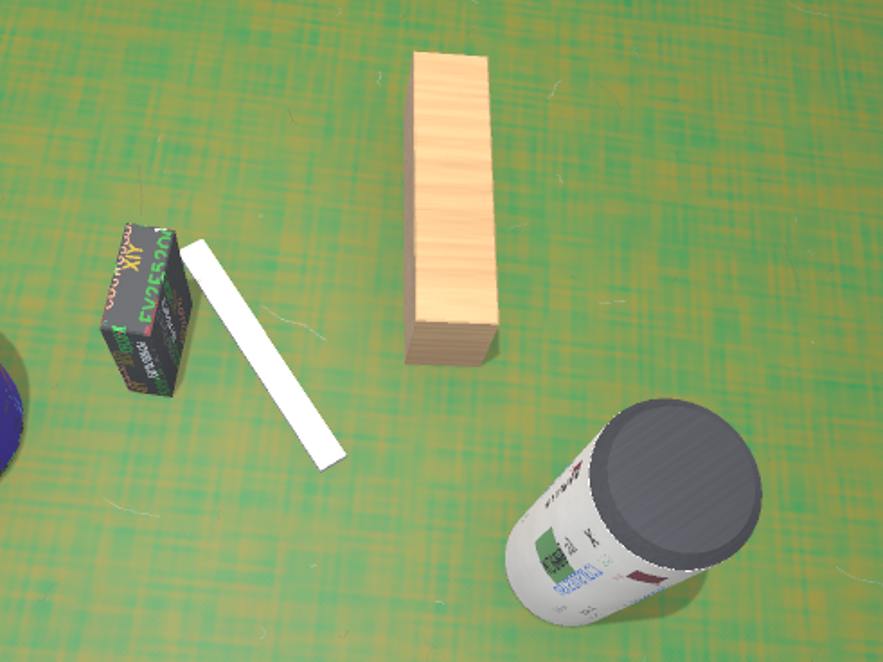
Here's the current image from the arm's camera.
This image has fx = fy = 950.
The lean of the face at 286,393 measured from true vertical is 89°.
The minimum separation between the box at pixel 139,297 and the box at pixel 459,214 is 9.5 centimeters.
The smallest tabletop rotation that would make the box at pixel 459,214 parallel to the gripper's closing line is 89°.
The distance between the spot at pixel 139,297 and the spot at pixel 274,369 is 7.8 centimeters.
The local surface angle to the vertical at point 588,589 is 0°.
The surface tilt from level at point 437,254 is 0°.
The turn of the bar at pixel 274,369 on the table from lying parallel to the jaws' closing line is 55°.
